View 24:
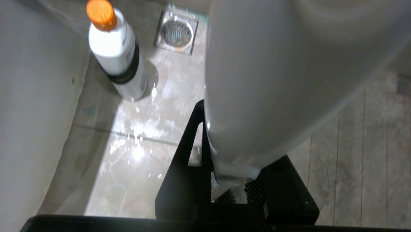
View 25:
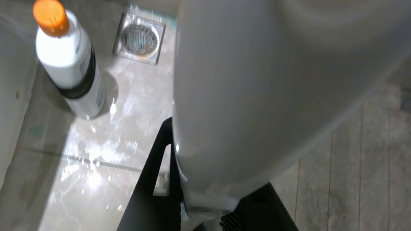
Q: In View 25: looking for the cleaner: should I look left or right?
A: Left.
